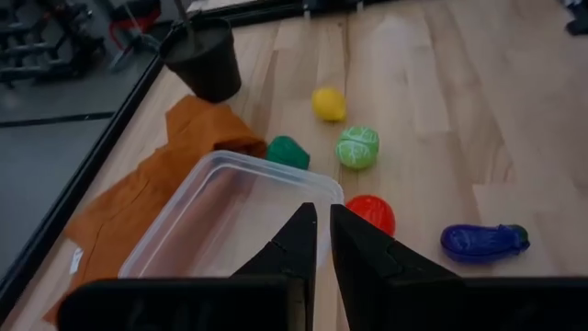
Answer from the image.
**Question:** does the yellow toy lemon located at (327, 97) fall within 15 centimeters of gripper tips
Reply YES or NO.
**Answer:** NO.

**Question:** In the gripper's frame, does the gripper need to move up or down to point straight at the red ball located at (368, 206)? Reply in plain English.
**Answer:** For pointing at the red ball located at (368, 206), the required vertical shift in the end effector's frame is down.

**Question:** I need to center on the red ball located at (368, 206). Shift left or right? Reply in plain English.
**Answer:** To reach the red ball located at (368, 206), the hand has to go right.

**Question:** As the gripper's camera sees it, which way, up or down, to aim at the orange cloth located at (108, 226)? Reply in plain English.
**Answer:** For pointing at the orange cloth located at (108, 226), the required shift in the wrist image is down.

